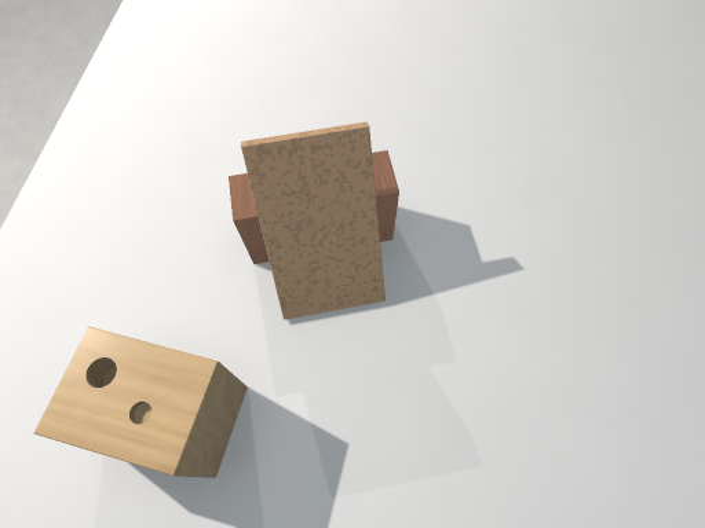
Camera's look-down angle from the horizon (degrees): 65
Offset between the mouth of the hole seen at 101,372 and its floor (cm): 2.0
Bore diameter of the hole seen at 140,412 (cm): 1.2
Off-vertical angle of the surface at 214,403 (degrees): 0
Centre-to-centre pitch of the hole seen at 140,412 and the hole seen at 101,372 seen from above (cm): 3.3
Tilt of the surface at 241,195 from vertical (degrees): 90
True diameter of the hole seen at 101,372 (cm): 1.7
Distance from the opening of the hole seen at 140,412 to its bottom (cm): 0.6
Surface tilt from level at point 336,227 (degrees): 57
